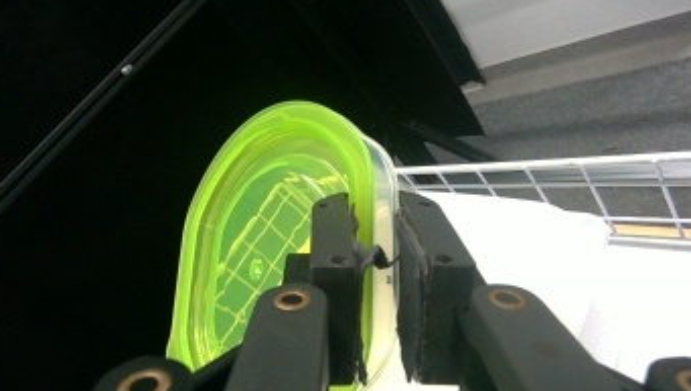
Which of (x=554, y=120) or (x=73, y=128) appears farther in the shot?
(x=554, y=120)

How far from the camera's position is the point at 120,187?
1041 millimetres

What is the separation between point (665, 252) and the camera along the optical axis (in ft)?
0.640

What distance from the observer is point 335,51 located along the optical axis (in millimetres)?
1435

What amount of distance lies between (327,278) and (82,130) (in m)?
1.093

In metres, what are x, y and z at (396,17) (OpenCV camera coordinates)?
(0.156, -0.553, 1.379)

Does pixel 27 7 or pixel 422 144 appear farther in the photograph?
pixel 422 144

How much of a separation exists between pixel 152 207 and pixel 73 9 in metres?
0.486

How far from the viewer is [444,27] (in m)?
1.819

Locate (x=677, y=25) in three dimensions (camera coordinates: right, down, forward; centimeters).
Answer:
(108.8, -55.8, 147.4)

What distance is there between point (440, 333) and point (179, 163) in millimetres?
1150

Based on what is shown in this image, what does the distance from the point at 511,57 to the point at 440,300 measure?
1992mm

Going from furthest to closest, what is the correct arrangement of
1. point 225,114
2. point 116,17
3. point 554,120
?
point 554,120, point 225,114, point 116,17

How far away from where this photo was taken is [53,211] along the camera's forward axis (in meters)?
0.951

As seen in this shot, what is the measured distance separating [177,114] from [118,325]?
0.543m

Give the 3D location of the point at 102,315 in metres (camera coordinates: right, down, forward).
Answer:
(-0.579, 0.285, 1.023)

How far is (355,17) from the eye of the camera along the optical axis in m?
1.428

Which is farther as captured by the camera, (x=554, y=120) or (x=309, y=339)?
(x=554, y=120)

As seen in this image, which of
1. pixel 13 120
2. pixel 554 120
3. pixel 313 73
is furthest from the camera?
pixel 554 120

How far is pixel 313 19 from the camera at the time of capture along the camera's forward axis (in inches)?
54.35

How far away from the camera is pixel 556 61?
1.723 m

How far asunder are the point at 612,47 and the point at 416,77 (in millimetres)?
724

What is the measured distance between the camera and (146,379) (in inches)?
2.23
